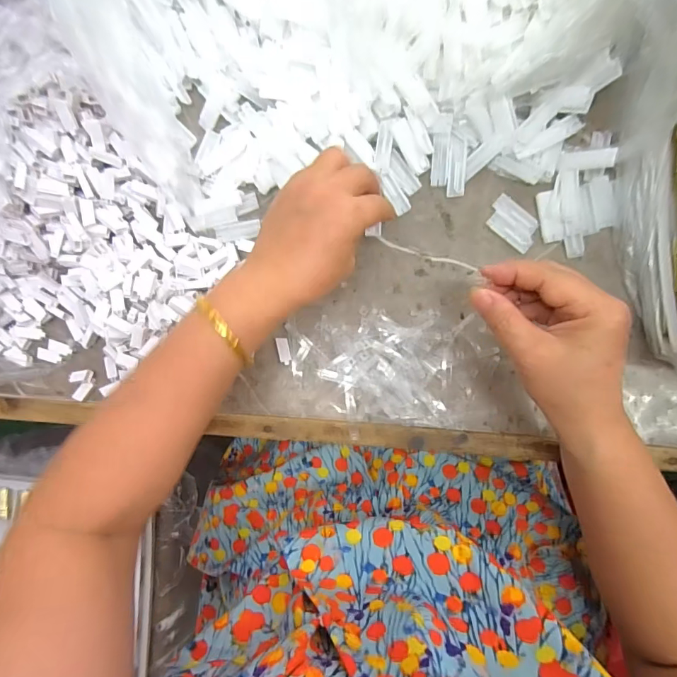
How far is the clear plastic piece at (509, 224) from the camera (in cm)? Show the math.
Endpoints: (491, 207), (534, 241)
Physical size: about 4.6 cm
Apparent size = sqrt((534 - 491)^2 + (241 - 207)^2) = 55 px
Focal length: about 420 px
Depth = focal length * physical size / apparent size = 420 * 4.6 / 55 = 35.1 cm
